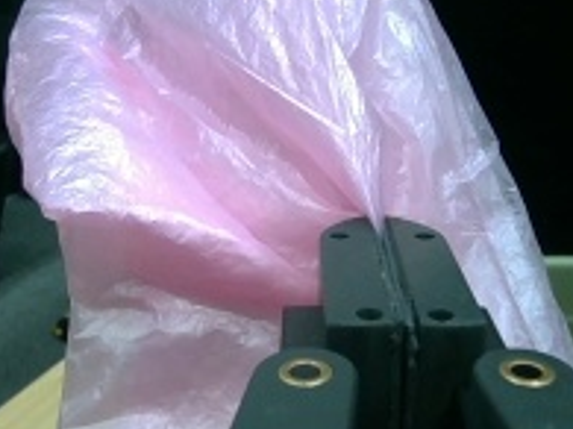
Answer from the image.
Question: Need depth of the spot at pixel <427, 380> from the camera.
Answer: 80 mm from the camera.

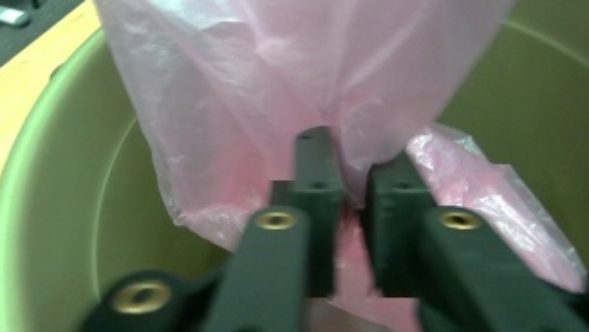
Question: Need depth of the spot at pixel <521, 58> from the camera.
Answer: 170 mm from the camera.

